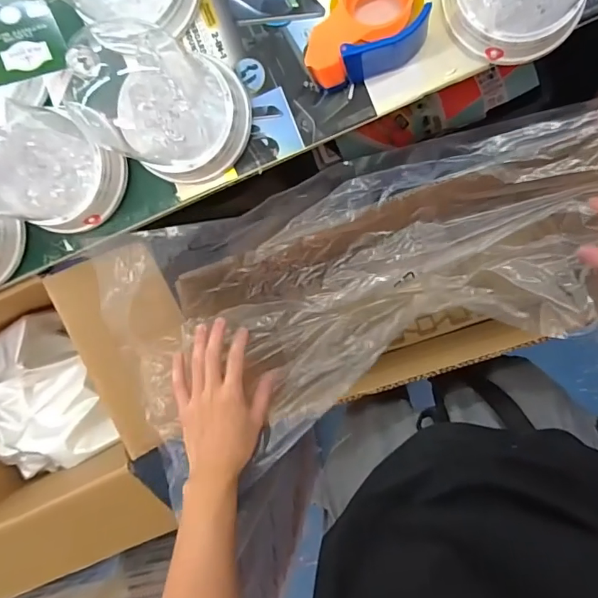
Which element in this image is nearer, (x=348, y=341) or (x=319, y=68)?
(x=319, y=68)

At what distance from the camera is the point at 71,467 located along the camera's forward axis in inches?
33.32

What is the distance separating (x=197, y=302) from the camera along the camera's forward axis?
0.615 metres

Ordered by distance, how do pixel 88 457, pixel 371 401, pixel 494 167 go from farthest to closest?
pixel 88 457
pixel 371 401
pixel 494 167

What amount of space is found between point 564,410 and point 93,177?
0.605 meters

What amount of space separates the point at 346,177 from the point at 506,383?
325 millimetres

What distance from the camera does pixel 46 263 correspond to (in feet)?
2.064

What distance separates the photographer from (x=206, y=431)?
0.531 m

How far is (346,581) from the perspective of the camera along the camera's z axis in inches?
16.19

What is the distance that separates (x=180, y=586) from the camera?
450 mm

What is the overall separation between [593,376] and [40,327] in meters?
1.253

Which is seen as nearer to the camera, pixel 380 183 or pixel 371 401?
pixel 380 183

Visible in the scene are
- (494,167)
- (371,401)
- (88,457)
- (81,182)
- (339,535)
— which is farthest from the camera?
(88,457)

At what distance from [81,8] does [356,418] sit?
639mm

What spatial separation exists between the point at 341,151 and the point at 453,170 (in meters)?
0.324

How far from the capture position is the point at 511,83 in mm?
767

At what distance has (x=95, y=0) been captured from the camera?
510 mm

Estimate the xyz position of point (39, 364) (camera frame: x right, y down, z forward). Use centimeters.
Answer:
(-40.3, 9.7, 78.4)

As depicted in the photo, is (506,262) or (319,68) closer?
(319,68)

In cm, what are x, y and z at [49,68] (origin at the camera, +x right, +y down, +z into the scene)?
(-20.6, -19.3, 38.9)

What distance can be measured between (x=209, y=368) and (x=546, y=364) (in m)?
0.978

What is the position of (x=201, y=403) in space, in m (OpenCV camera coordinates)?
(-0.106, 0.113, 0.541)

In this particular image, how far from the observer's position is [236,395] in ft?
1.775
